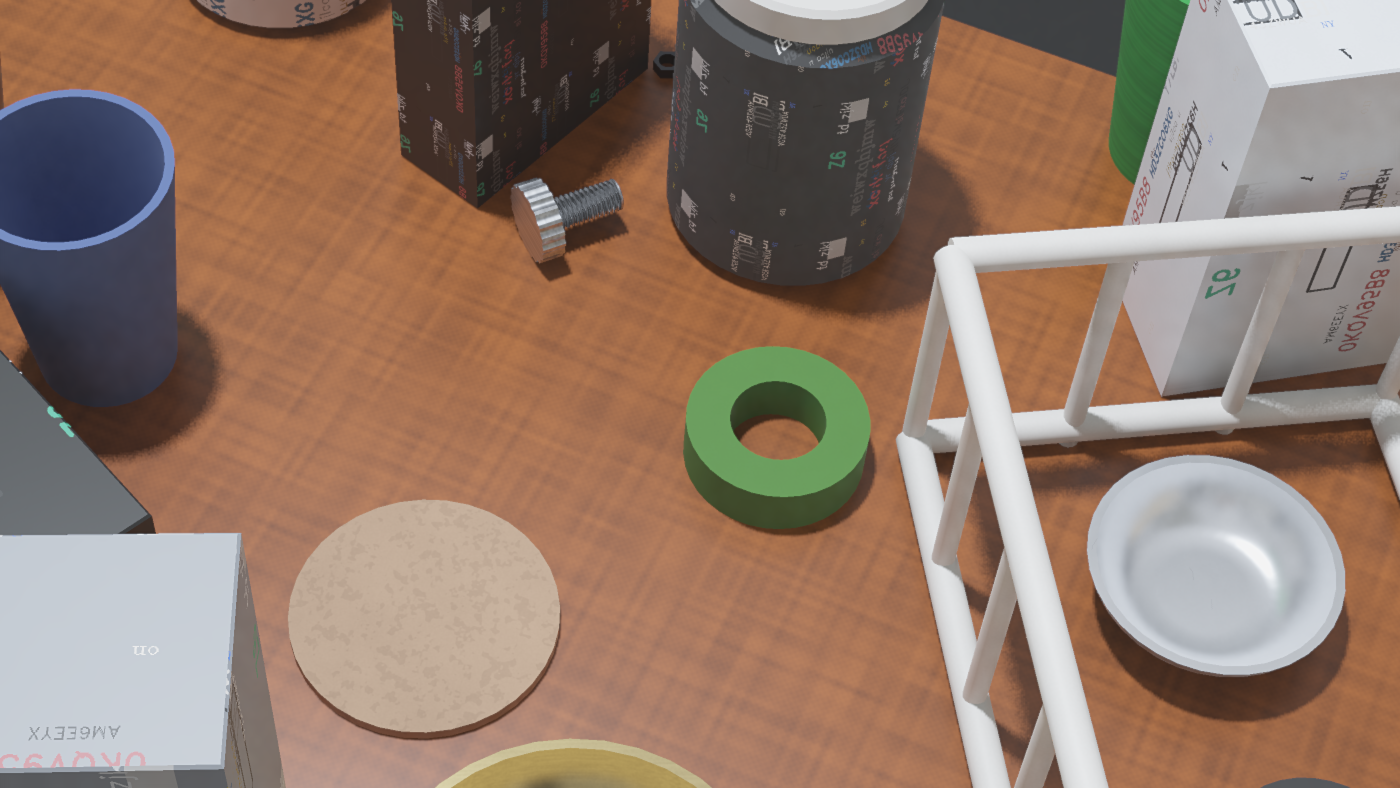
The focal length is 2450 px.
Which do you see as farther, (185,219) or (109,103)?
(185,219)

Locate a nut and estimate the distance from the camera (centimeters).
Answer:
(664, 59), 92.4 centimeters

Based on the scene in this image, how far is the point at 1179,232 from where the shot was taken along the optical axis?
74.6cm

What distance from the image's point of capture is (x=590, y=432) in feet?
2.700

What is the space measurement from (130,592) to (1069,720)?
245 millimetres

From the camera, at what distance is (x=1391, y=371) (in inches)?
32.38

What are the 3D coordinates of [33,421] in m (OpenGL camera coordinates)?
(-0.197, -0.008, -0.724)

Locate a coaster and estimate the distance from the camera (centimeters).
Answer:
(424, 619), 77.2 centimeters

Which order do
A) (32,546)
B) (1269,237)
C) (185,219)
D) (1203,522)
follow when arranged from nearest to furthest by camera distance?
1. (32,546)
2. (1269,237)
3. (1203,522)
4. (185,219)

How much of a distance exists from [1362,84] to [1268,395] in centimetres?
13.9

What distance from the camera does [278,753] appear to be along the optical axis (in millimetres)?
666

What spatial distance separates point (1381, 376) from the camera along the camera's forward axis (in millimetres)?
830

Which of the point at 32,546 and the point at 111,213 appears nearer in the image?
the point at 32,546

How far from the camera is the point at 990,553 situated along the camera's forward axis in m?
0.803

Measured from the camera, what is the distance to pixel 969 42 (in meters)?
0.941

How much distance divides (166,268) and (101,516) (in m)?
0.106

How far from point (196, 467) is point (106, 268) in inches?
3.34

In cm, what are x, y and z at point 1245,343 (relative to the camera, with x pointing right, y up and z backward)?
(17.8, 1.7, -80.0)

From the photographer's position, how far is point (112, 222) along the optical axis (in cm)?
81.3
